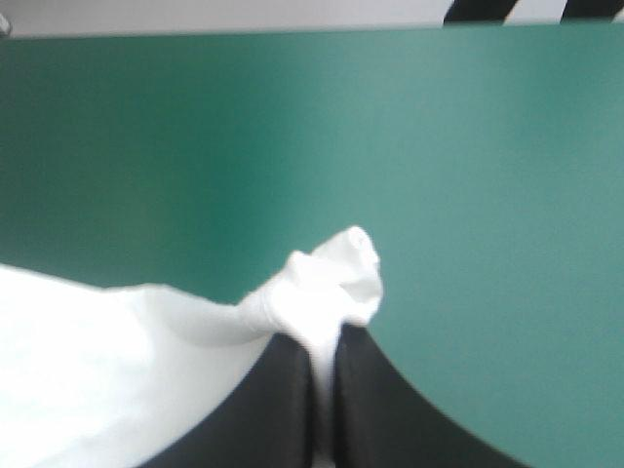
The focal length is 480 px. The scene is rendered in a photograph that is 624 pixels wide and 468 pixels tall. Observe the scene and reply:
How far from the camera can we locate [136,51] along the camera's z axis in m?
0.695

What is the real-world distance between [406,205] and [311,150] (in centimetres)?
13.2

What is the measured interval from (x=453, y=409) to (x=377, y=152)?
11.11 inches

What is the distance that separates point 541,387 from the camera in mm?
415

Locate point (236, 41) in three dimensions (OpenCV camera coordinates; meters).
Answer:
(-0.105, -0.240, 0.681)

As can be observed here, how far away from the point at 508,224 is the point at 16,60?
2.336 feet

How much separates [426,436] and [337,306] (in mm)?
48

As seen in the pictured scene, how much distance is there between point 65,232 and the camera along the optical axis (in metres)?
0.552

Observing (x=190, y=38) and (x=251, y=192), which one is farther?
(x=190, y=38)

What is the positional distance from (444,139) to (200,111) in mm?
307

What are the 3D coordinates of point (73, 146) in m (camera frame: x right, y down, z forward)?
(-0.301, -0.082, 0.616)

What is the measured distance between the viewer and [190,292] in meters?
0.499

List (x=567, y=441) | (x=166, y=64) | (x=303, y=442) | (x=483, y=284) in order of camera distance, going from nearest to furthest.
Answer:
(x=303, y=442) < (x=567, y=441) < (x=483, y=284) < (x=166, y=64)

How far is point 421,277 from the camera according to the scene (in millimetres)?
478

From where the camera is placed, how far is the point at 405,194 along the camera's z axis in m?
0.528

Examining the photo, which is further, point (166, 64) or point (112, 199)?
point (166, 64)

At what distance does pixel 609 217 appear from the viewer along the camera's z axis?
1.591 ft

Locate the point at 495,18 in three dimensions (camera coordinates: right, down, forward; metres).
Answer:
(0.465, -0.488, 1.225)

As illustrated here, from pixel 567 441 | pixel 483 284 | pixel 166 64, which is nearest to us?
pixel 567 441

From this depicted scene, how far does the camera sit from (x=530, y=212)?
0.499 m

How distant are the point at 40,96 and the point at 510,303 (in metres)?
0.648

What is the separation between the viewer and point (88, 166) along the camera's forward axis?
0.597 m

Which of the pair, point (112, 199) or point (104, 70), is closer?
point (112, 199)
